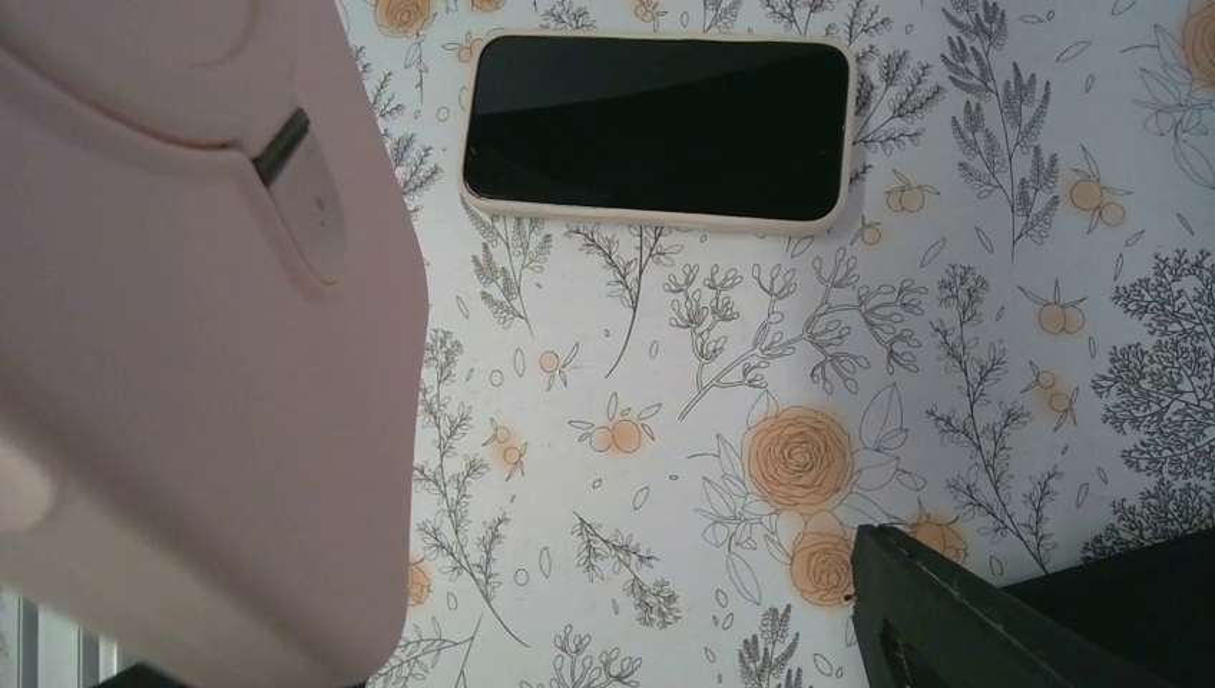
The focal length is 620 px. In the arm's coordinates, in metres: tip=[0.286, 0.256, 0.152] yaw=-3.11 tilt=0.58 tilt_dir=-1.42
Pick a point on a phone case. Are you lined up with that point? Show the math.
Phone case: pixel (719, 222)
Spot straight below the gripper: (658, 485)
Error right in the image ≈ 0.025 m
Error up in the image ≈ 0.097 m
Image right, in the arm's axes = (cos(yaw), sin(yaw)) = (cos(-3.11), sin(-3.11)) = (-1.000, -0.032)
Image up, in the arm's axes = (-sin(yaw), cos(yaw)) = (0.032, -1.000)
Move = error right × image right + error up × image up = 0.025 × (-1.000, -0.032) + 0.097 × (0.032, -1.000) = (-0.022, -0.098) m
Goal = tip + move = (0.286, 0.256) + (-0.022, -0.098) = (0.264, 0.158) m
Length of the move = √((-0.022)² + (-0.098)²) = 0.100 m
Lined up (within 0.02 m)? 0.100 ≥ 0.02, so no
